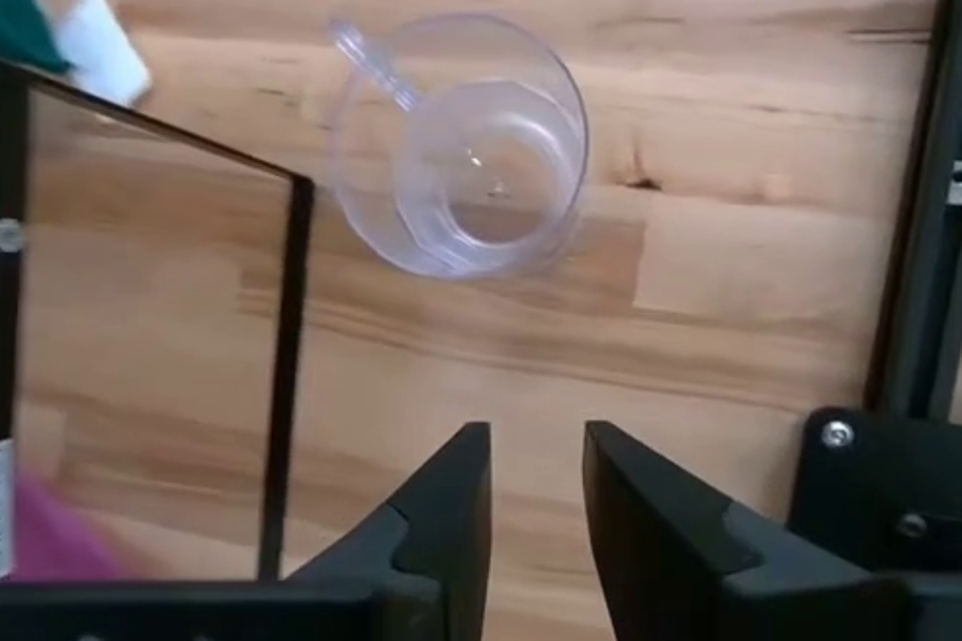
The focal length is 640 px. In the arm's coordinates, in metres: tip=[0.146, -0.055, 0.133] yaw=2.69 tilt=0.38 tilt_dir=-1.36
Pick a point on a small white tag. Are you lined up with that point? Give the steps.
Small white tag: pixel (90, 38)
Spot straight below the gripper: (598, 361)
Gap right in the image ≈ -0.226 m
Gap up in the image ≈ 0.141 m
Image right, in the arm's axes = (cos(yaw), sin(yaw)) = (cos(2.69), sin(2.69)) = (-0.900, 0.436)
Image up, in the arm's axes = (-sin(yaw), cos(yaw)) = (-0.436, -0.900)
Move = gap right × image right + gap up × image up = -0.226 × (-0.900, 0.436) + 0.141 × (-0.436, -0.900) = (0.142, -0.225) m
Target = tip + move = (0.146, -0.055) + (0.142, -0.225) = (0.288, -0.280) m
Distance to move = √(0.142² + (-0.225)²) = 0.266 m
Lined up (within 0.02 m)? 0.266 ≥ 0.02, so no
